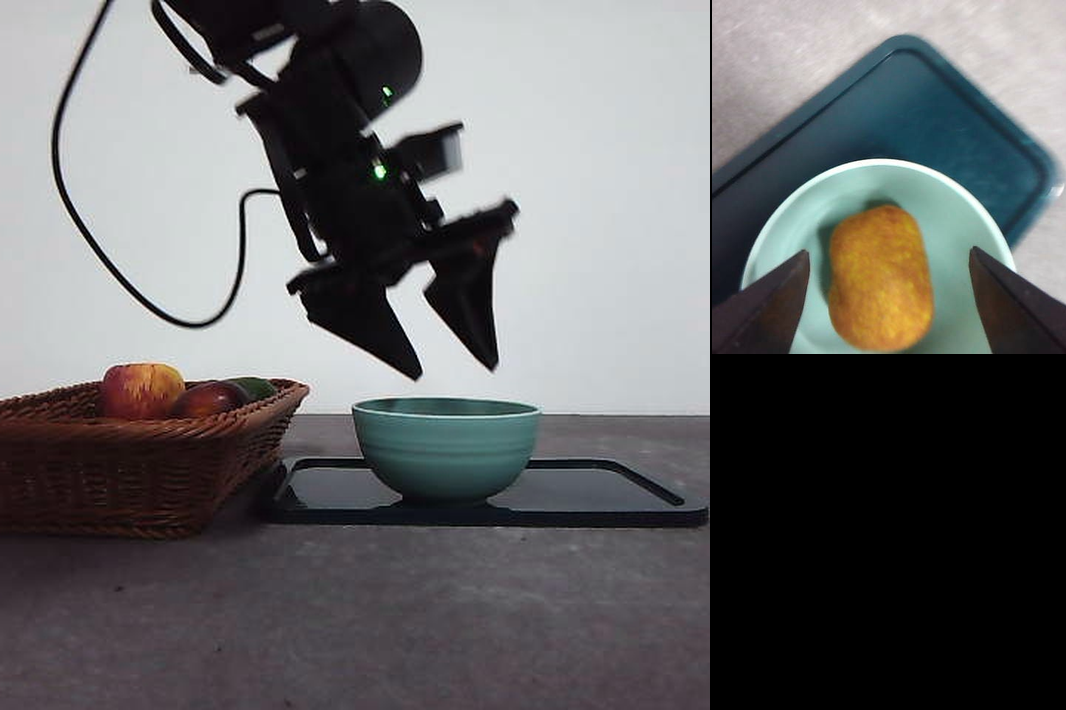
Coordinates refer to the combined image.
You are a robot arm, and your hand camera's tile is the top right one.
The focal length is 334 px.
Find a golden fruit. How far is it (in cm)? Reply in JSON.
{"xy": [882, 276], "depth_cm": 16.1}
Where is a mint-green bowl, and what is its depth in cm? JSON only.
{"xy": [959, 214], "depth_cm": 17.7}
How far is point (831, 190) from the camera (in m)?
0.18
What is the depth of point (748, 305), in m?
0.08
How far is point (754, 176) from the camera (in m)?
0.21
